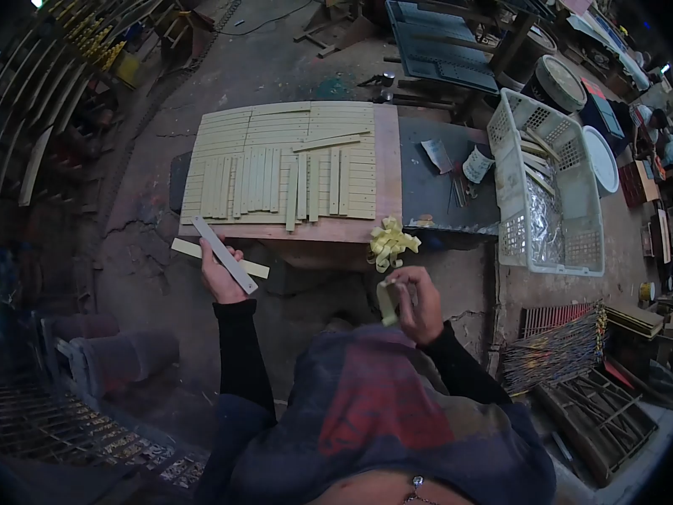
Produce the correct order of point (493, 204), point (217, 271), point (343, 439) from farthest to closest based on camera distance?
point (493, 204)
point (217, 271)
point (343, 439)

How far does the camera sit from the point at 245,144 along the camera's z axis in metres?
0.652

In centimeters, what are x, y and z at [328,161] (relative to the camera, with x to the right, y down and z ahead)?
(-1.9, -23.1, 62.8)

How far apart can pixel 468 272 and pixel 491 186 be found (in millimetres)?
865

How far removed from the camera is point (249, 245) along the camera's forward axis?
4.827 ft

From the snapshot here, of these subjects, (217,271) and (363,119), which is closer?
(217,271)

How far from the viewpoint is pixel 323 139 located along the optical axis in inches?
24.95

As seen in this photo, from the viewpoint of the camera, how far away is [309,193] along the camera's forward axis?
2.033 feet

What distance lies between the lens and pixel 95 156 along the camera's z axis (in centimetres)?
179.9

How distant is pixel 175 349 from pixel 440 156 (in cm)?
194.8

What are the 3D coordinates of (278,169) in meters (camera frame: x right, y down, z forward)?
(-0.148, -0.214, 0.628)

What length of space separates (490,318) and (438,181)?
1103mm

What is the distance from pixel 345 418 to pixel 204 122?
84.9 cm

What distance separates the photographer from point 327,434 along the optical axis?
0.650 feet

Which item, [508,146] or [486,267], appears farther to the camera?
[486,267]

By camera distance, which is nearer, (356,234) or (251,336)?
(251,336)

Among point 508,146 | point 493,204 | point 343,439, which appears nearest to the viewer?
point 343,439

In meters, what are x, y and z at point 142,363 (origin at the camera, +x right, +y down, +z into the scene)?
(-1.185, 0.695, 1.153)

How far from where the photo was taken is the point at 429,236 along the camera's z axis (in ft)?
3.949

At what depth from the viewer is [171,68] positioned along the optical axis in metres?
1.766

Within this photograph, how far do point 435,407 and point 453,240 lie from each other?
0.984 metres

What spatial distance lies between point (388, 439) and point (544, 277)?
1.781 meters

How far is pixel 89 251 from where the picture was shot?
1.681m
